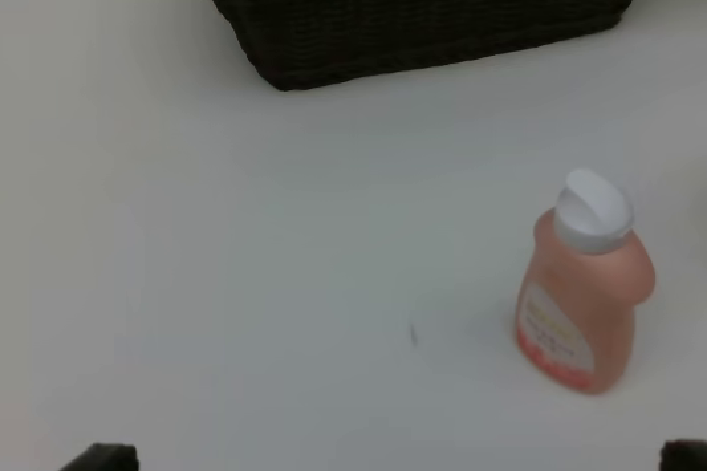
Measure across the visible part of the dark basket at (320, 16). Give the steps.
Physical size ≈ 24.2 cm
Opposite edges: (227, 19), (618, 19)
Size in the image = 618 − 227 = 391 px
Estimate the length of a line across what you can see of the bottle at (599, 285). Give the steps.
Physical size ≈ 4.7 cm
Opposite edges: (531, 262), (642, 301)
Size in the image = √((642 − 531)² + (301 − 262)²) = 118 px
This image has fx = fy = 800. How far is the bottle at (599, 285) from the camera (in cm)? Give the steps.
Depth = focal length × physical size ÷ size in the image = 800 × 4.7 ÷ 118 = 31.9 cm
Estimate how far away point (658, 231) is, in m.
0.423
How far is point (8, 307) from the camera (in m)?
0.409
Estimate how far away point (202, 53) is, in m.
0.516
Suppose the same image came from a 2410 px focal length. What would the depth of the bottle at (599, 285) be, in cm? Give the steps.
Depth = focal length × physical size ÷ size in the image = 2410 × 4.7 ÷ 118 = 96.0 cm
